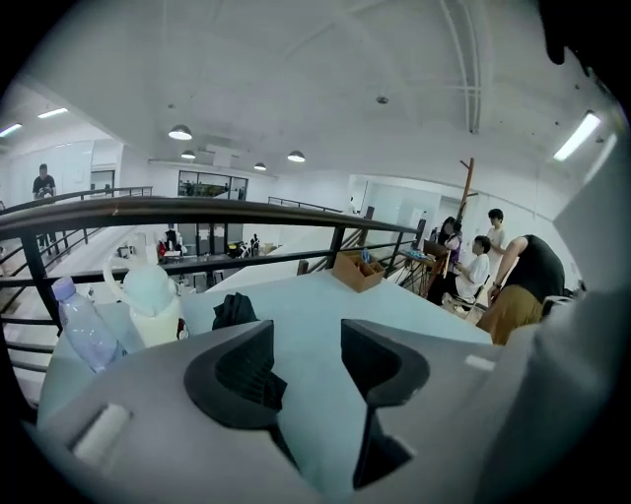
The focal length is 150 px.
I'd like the distance from the camera to point (322, 139). Tell me briefly.
Answer: Roughly 14 ft.
Which is closest to the camera between the table @ (394, 319) and point (395, 273)? Tell me briefly.
Answer: The table @ (394, 319), I think.
Give me the range from the camera to point (443, 208). Tell me briefly.
Answer: Around 12 ft.
Depth to point (373, 241), please. Tell me briefly.
Answer: 15 ft from the camera.
